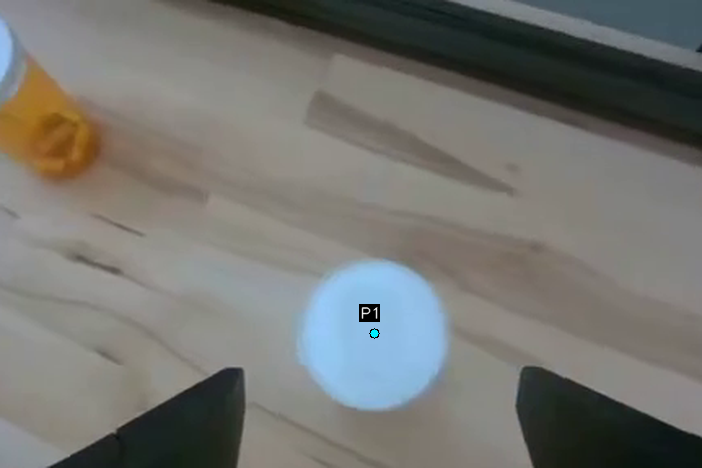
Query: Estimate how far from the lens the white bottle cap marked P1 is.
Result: 0.161 metres
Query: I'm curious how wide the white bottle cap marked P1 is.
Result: 0.046 metres
